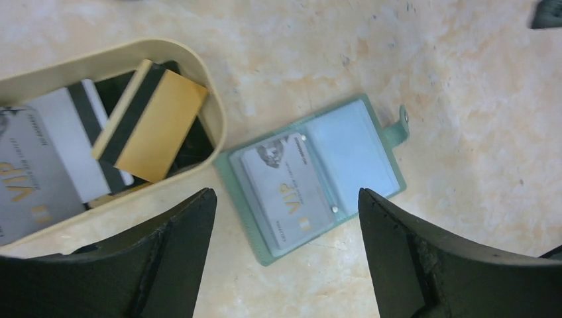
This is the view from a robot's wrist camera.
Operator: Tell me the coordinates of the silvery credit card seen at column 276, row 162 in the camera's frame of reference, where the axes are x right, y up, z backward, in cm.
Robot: [-0.8, -0.3, -24.2]
